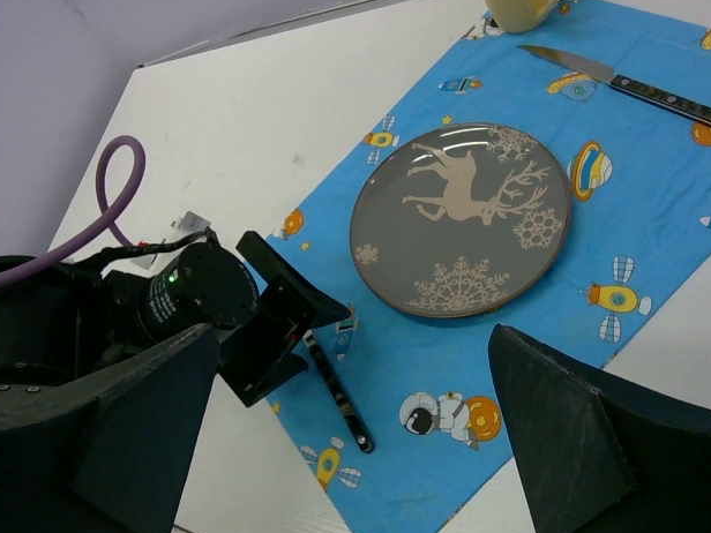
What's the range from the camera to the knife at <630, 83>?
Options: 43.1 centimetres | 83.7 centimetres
43.1 centimetres
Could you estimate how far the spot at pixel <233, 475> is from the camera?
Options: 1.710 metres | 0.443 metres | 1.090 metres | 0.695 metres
0.443 metres
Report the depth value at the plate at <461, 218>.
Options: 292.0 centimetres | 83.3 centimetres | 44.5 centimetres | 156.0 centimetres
44.5 centimetres
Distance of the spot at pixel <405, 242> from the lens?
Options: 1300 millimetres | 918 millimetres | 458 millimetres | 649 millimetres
458 millimetres
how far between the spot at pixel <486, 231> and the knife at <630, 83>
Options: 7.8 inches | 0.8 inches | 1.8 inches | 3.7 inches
7.8 inches
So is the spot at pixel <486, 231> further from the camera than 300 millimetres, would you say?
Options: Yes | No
Yes
